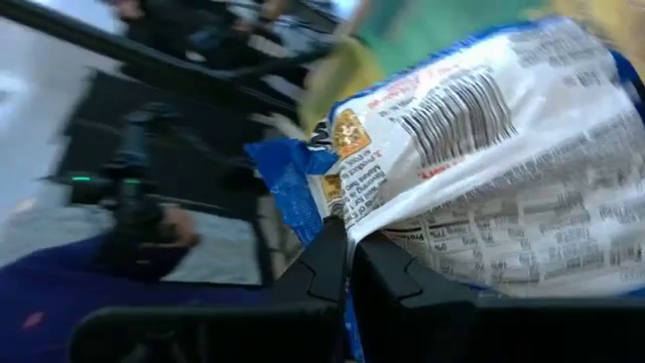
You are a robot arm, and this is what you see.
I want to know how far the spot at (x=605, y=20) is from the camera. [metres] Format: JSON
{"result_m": 0.262}

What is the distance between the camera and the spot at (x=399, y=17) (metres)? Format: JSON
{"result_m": 0.582}

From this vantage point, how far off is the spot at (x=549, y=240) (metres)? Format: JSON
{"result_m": 0.093}

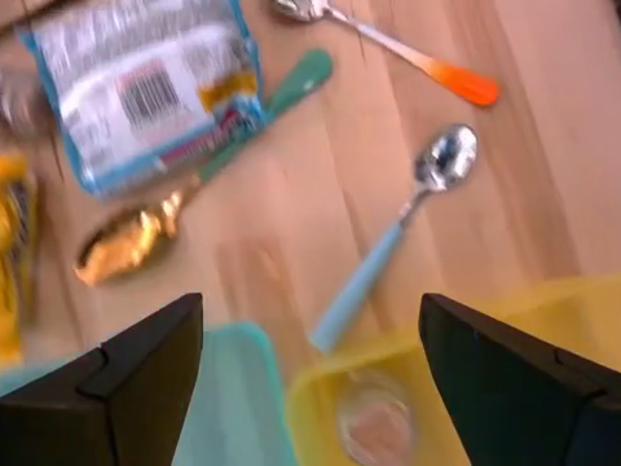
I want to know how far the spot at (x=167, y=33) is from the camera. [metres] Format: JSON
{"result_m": 0.220}

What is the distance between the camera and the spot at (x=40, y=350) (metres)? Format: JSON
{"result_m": 0.258}

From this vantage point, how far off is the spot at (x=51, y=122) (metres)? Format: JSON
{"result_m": 0.249}

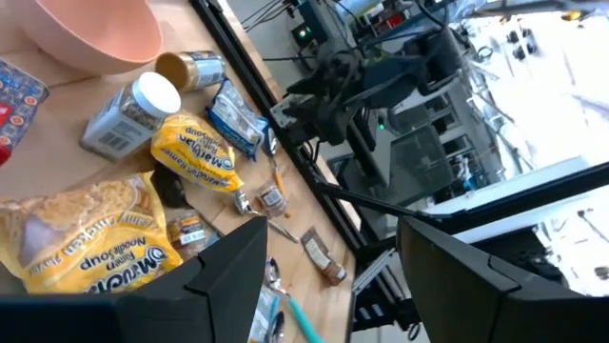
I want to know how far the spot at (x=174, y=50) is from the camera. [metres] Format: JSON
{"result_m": 0.523}

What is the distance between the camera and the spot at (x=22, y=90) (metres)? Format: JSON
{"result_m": 0.252}

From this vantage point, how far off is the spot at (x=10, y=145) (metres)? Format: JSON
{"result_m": 0.231}

